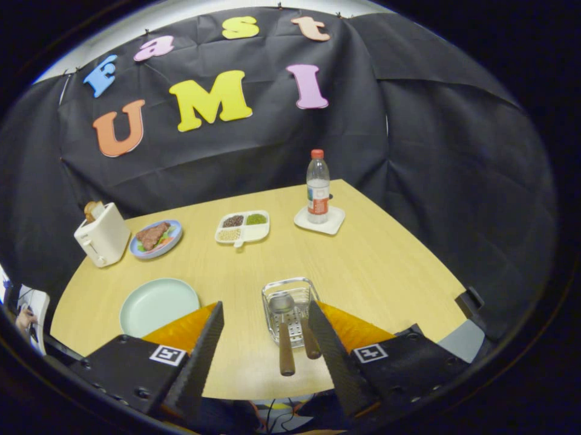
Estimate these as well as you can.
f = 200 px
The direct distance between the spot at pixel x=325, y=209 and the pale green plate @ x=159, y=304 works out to 49.6 cm.
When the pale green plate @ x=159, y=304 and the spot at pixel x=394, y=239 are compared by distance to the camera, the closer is the pale green plate @ x=159, y=304.
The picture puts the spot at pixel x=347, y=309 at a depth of 30.6 cm.
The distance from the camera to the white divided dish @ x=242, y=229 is 55.4 cm.
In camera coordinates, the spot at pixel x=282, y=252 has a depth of 47.0 cm.
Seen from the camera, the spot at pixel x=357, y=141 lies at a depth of 88.2 cm.
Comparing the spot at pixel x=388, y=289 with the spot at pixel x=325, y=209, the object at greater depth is the spot at pixel x=325, y=209.
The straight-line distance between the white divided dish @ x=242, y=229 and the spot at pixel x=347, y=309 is 37.9 cm.
